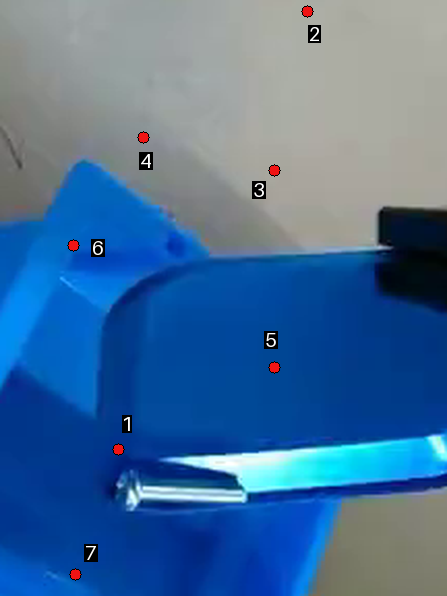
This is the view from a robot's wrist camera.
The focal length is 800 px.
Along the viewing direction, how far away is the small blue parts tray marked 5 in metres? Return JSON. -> {"result_m": 0.159}
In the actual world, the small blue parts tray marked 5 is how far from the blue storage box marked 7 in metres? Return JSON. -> {"result_m": 0.163}
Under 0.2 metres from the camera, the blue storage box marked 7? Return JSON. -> {"result": false}
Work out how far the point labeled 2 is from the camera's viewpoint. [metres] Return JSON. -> {"result_m": 0.349}
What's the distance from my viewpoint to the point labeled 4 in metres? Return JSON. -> {"result_m": 0.300}
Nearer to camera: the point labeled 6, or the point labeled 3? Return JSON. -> {"result": "point labeled 6"}
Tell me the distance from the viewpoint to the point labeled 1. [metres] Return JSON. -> {"result_m": 0.159}
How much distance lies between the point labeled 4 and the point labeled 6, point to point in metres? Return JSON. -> {"result_m": 0.111}
